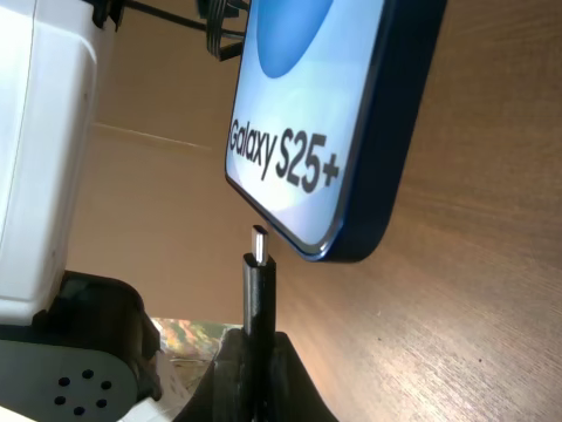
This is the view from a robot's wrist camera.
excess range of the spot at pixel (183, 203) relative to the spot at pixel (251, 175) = 74.1 centimeters
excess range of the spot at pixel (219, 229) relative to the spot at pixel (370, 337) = 40.2 centimeters
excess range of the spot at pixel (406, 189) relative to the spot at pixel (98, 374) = 22.9 centimeters
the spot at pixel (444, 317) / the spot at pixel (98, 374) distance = 29.9 centimeters
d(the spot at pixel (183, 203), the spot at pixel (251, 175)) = 77.0 centimeters
